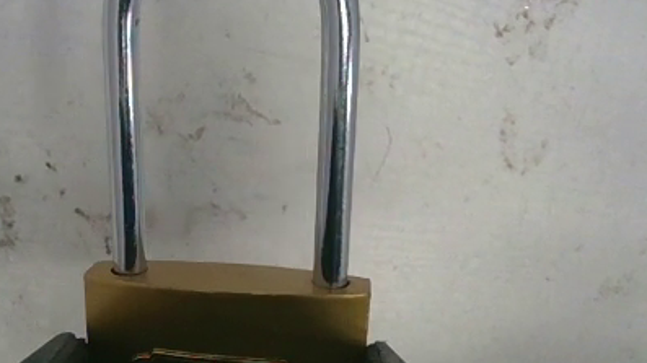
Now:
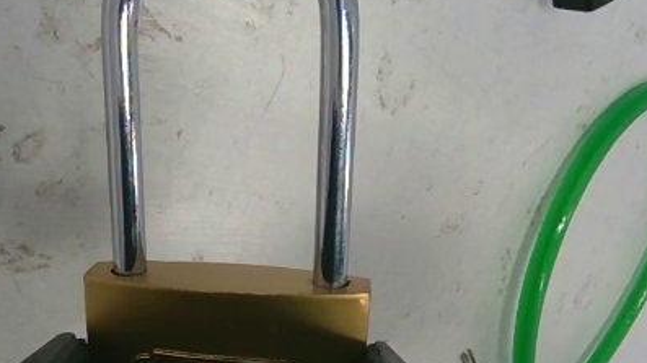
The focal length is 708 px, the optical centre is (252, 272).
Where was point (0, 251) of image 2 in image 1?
hidden
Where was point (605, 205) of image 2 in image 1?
out of view
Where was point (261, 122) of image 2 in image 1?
[370, 192]
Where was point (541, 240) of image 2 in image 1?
out of view
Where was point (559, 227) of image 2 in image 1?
out of view
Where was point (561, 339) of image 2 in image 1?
out of view
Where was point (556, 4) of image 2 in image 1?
out of view
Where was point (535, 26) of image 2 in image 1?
out of view
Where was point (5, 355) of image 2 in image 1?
out of view
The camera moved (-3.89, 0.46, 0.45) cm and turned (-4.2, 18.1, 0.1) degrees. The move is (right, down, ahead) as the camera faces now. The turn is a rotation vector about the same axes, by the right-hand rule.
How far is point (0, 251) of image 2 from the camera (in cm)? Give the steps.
Same point in image 1: hidden, so can't triangulate
Depth ~ 19.5 cm
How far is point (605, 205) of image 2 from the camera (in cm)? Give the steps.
Same point in image 1: out of view, so can't triangulate
Depth ~ 42.1 cm
